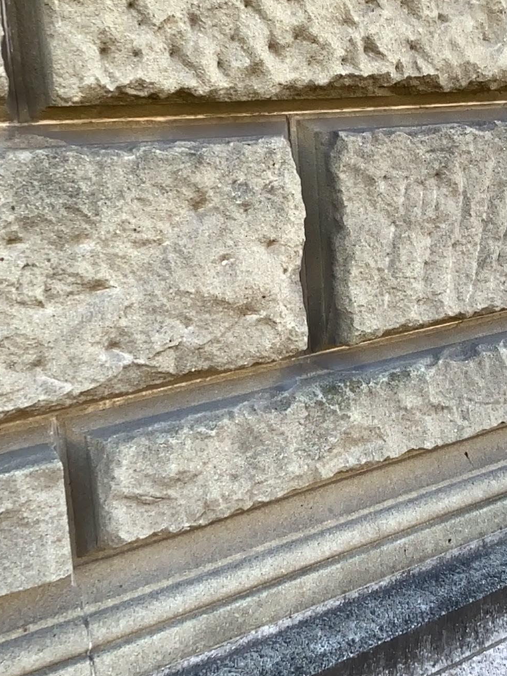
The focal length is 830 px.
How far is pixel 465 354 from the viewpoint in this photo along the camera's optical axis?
1849 mm

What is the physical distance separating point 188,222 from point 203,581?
0.69 meters

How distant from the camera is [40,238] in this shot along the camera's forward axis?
1329mm

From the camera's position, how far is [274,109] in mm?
1602

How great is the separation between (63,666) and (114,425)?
42cm

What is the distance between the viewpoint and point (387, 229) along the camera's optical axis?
65.6 inches

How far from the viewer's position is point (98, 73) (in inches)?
52.7

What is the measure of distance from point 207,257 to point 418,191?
0.50m

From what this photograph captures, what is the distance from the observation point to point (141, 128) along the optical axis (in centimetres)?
144

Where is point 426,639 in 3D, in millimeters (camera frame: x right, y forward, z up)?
(359, 1766, -622)

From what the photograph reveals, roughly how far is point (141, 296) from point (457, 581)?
38.2 inches

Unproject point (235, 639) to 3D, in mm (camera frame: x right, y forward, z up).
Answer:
(-35, 1691, -590)

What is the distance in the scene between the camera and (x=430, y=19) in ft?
5.38

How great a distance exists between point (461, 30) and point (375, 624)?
123 centimetres

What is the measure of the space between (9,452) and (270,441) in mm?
476

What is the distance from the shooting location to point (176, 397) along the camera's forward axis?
158 centimetres

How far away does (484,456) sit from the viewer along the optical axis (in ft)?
6.53

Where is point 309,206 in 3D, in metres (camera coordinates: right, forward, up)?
(0.11, 1.59, 0.25)
